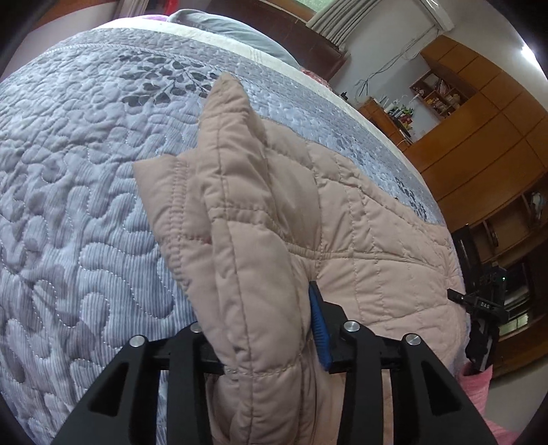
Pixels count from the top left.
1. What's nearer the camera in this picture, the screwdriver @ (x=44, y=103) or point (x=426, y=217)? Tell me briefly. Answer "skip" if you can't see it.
skip
2. Locate a beige quilted jacket and estimate the distance from the camera (cm). Answer "skip" if you can't see it.
(x=360, y=218), 18.6 cm
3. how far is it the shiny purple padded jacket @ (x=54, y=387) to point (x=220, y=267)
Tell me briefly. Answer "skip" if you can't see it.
skip
